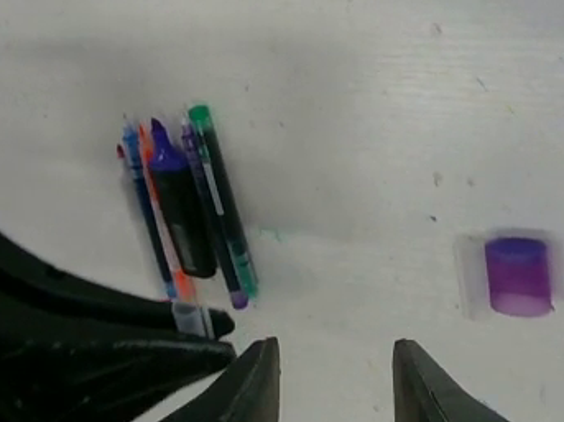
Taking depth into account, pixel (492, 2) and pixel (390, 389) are 22 centimetres apart.
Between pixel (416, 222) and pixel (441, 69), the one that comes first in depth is pixel (441, 69).
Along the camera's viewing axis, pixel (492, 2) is 23 centimetres out.
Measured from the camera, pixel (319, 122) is 30 centimetres away.
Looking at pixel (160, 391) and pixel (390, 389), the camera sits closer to pixel (160, 391).
